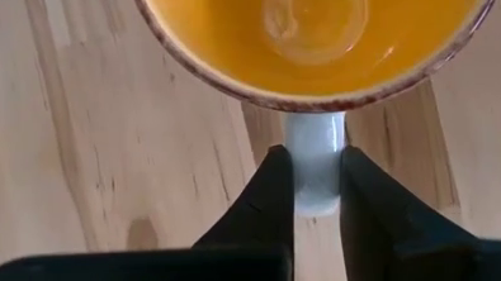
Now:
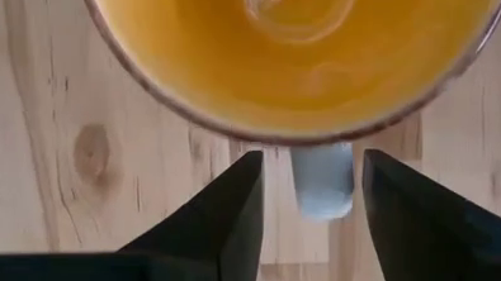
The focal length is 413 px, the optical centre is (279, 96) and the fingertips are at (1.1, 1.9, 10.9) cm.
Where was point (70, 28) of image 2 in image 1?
[111, 138]
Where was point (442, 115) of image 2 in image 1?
[471, 161]
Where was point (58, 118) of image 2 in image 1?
[109, 216]
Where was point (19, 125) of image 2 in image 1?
[75, 227]
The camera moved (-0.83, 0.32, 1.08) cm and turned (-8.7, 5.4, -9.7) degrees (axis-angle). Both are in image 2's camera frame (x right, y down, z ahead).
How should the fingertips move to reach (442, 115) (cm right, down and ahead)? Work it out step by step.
In image 1: (471, 161)
Lens distortion: small
Without the rotation = (471, 161) rotated by (8.7, -5.4, 9.7) degrees = (415, 123)
Parallax in x = 415 - 442 = -27 px
Pixels from centre = 415 - 279 = 136 px
Depth = (focal length * move right - pixels from centre * move ahead) / parallax = (413 * (-0.83) - 136 * 1.08) / (-27) = (-342.79 - 146.88) / (-27) = -489.67 / (-27) = 18.1 cm
Right of the camera = (x - centre x) * depth / focal length = (442 - 279) * 18.1 / 413 = 7.1 cm
Down from the camera = (y - centre y) * depth / focal length = (115 - 96) * 18.1 / 413 = 0.8 cm
From the fingertips = (right, down, depth) - fingertips = (7.1, 0.8, 18.1) - (1.1, 1.9, 10.9) = (6.0, -1.1, 7.2) cm
Would the fingertips close on that exact spot? no
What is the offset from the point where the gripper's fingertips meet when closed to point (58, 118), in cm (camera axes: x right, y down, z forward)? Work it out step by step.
In image 1: (109, 216)
Lens distortion: small
Without the rotation = (109, 216) rotated by (8.7, -5.4, 9.7) degrees = (54, 121)
Parallax in x = 54 - 58 = -4 px, too small to triangulate
Depth ≈ 19.1 cm
Right of the camera = (x - centre x) * depth / focal length = (58 - 279) * 19.1 / 413 = -10.2 cm
Down from the camera = (y - centre y) * depth / focal length = (118 - 96) * 19.1 / 413 = 1.0 cm
From the fingertips = (right, down, depth) - fingertips = (-10.2, 1.0, 19.1) - (1.1, 1.9, 10.9) = (-11.3, -0.9, 8.2) cm
Would the fingertips close on that exact spot? no
